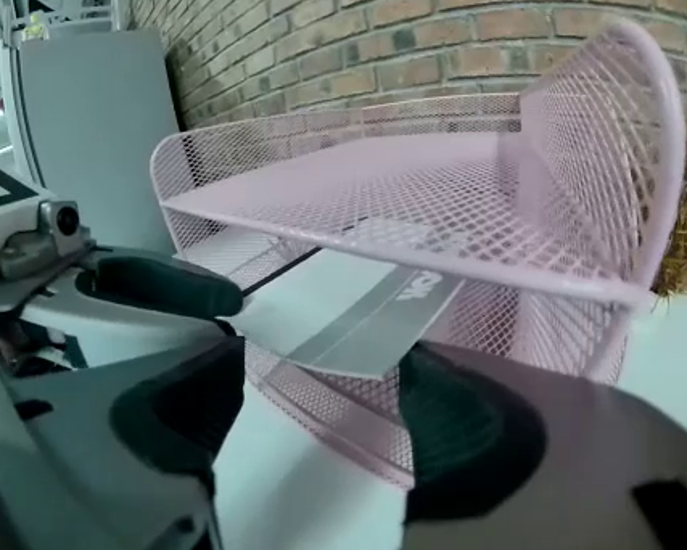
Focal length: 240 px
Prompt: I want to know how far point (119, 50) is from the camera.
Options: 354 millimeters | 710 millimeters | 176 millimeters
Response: 354 millimeters

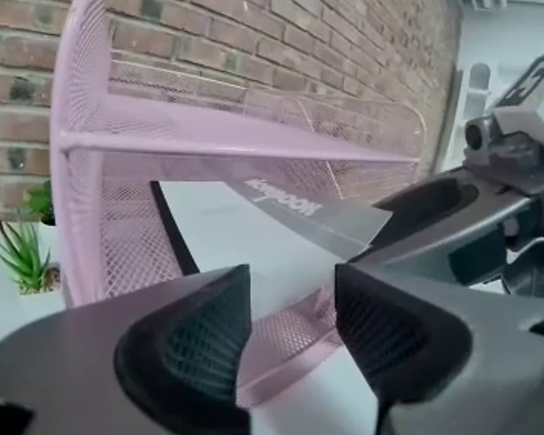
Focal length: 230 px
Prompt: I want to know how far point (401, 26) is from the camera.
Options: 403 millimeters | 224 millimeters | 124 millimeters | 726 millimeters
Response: 726 millimeters

